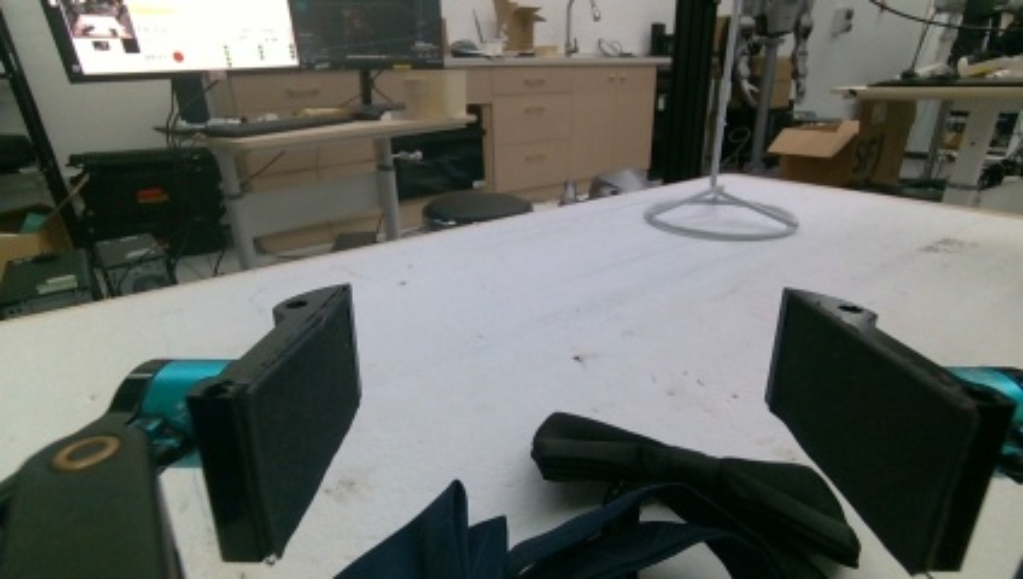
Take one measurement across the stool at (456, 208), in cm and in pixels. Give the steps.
Physical size ≈ 28.9 cm
Edges: (423, 215), (518, 198)
Size in the image = √((518 − 423)² + (215 − 198)²) = 97 px
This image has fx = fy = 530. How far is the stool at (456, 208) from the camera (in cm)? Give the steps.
Distance from the camera = focal length × physical size / size in the image = 530 × 28.9 / 97 = 157.9 cm
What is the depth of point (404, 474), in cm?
19.3
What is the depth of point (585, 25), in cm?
332.5
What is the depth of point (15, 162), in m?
2.142
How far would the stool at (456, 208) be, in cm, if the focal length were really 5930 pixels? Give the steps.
Distance from the camera = focal length × physical size / size in the image = 5930 × 28.9 / 97 = 1766.8 cm
